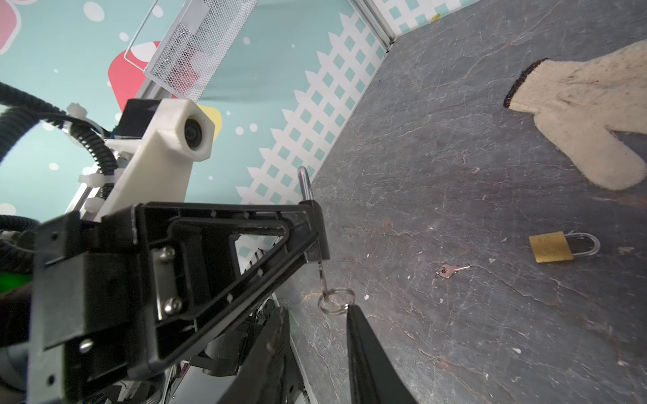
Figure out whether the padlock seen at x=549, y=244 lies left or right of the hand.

Right.

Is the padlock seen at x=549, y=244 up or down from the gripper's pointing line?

Down.

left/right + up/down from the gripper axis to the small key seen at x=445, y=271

Right: 15.5 cm, then down: 11.2 cm.

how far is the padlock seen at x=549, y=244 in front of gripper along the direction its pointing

10.0 cm.

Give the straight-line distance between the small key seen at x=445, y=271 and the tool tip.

23.6 cm.

